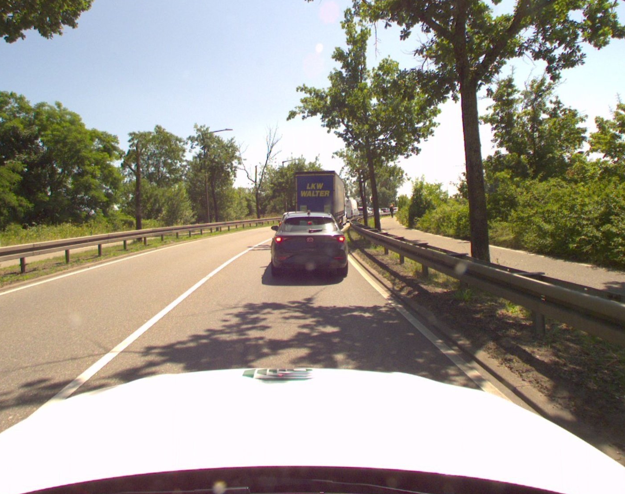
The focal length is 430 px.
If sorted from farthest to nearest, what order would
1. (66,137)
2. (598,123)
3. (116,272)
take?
(66,137) > (598,123) > (116,272)

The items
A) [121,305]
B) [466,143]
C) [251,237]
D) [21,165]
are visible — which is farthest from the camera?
[21,165]

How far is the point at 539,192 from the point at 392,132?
6082 mm

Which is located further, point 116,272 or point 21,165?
point 21,165

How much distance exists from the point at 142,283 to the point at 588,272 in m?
8.70

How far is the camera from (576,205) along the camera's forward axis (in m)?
10.5

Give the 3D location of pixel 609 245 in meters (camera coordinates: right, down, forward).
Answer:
(5.81, -0.08, 9.22)

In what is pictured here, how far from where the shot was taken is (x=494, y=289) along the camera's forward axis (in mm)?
5048

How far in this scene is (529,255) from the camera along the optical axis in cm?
1109

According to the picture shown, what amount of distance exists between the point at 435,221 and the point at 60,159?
27.9 meters

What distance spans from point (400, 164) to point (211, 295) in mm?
23558

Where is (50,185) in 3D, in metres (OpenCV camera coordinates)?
(-20.48, -4.70, 31.26)

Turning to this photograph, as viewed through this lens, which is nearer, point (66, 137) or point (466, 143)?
point (466, 143)

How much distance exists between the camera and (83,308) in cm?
657

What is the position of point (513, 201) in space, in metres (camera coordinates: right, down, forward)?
(6.83, -1.61, 15.53)

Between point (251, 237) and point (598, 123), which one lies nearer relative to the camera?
point (598, 123)

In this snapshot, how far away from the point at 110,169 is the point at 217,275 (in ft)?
93.9

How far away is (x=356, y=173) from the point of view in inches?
1209

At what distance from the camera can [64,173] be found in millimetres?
32229

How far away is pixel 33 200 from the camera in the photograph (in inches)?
1298

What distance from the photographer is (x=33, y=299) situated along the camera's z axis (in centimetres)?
725

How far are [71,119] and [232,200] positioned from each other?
56.7 feet

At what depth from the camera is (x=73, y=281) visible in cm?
925
